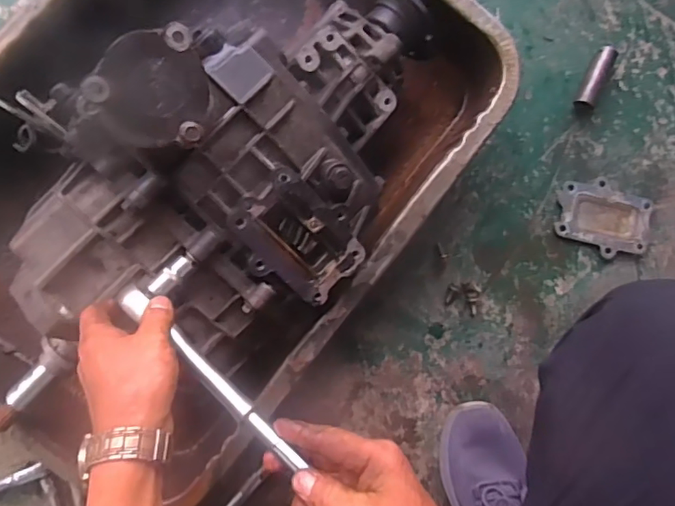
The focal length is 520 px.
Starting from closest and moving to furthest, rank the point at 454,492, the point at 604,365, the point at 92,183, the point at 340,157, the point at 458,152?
1. the point at 604,365
2. the point at 92,183
3. the point at 340,157
4. the point at 458,152
5. the point at 454,492

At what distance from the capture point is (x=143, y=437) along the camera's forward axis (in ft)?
1.065

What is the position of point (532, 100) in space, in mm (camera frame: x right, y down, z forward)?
(251, -197, 658)

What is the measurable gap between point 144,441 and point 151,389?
31 millimetres

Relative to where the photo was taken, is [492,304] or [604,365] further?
[492,304]

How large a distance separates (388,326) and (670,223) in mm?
396

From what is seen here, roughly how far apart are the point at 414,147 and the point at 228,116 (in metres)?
0.283

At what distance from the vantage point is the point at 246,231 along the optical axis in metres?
0.472

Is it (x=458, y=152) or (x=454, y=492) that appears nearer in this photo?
(x=458, y=152)

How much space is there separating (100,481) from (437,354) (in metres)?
0.427

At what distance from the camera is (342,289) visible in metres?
0.535

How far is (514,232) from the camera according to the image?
25.72 inches

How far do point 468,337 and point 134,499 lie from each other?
1.456 feet

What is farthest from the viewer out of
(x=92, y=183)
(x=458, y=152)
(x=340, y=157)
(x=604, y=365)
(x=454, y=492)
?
(x=454, y=492)

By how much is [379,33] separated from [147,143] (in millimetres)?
250

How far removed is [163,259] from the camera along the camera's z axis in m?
0.440

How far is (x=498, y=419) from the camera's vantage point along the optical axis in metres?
0.617

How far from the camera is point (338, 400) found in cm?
63.3

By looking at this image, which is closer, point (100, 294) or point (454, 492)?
point (100, 294)

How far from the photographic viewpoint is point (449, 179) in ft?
1.790

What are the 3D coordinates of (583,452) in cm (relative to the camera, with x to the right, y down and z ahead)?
(17.3, 14.0, 36.5)

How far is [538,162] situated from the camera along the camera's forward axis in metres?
0.656

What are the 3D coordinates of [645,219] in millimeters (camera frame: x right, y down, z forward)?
(395, -43, 656)
